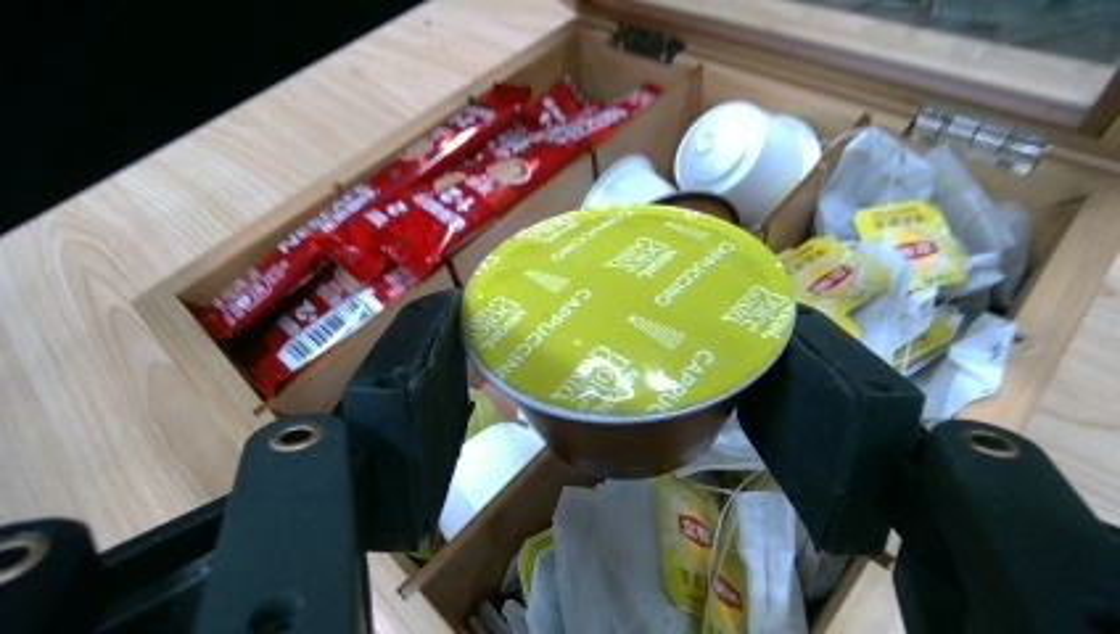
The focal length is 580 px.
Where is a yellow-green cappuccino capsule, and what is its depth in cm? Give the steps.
Position in the image: (630, 318)
Edges: (463, 313), (793, 313)
Span in pixels = 793 - 463 = 330 px
True span ≈ 4.6 cm
Distance = focal length * true span / span in pixels = 580 * 4.6 / 330 = 8.1 cm
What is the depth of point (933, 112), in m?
0.19
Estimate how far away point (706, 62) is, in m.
0.24
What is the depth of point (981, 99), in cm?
18.0
